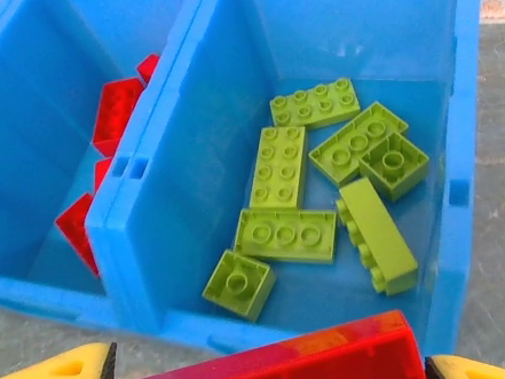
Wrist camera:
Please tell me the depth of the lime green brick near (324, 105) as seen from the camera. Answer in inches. 13.0in
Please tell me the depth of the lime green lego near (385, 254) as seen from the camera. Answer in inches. 9.7in
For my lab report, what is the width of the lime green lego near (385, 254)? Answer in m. 0.024m
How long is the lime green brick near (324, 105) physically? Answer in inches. 2.5in
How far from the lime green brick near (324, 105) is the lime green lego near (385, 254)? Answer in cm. 13.4cm
